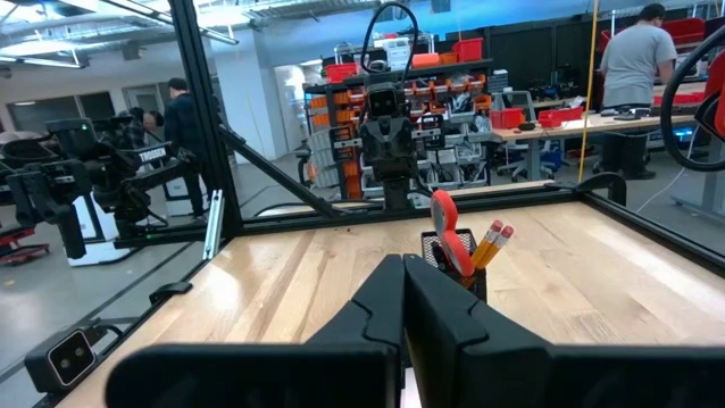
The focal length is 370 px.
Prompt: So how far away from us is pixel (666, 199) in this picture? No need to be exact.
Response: Pixel (666, 199) lies at roughly 9ft from the camera.

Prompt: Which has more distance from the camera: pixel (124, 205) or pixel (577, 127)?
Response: Measured from the camera, the farther of pixel (577, 127) and pixel (124, 205) is pixel (577, 127).

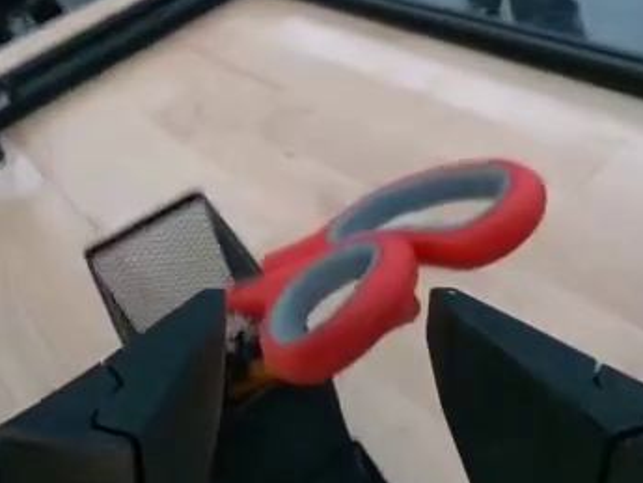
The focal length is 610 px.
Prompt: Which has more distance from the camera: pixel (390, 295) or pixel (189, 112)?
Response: Measured from the camera, the farther of pixel (189, 112) and pixel (390, 295) is pixel (189, 112).

